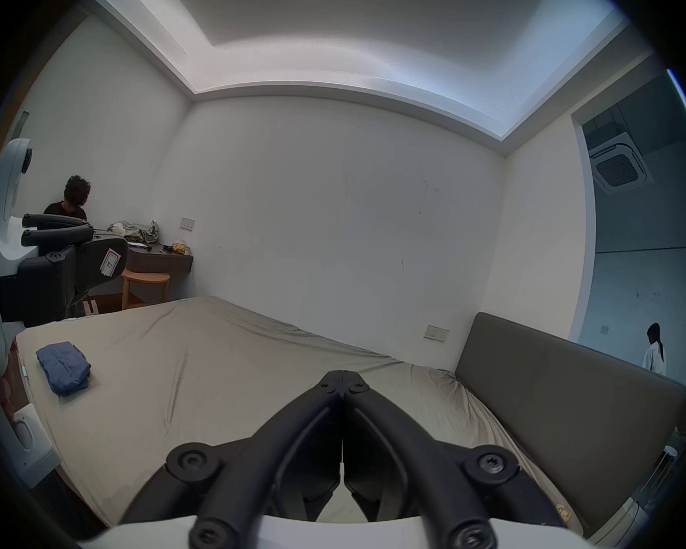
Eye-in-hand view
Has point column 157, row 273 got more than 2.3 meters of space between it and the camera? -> no
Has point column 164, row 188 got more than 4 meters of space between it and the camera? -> no
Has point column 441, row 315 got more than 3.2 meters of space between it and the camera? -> no
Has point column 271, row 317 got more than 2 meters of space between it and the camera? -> no
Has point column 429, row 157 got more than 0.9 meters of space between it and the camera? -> yes
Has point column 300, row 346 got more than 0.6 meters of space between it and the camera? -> yes
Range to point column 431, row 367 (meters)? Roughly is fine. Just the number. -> 1.4
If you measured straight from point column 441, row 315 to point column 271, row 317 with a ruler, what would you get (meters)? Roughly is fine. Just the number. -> 1.2
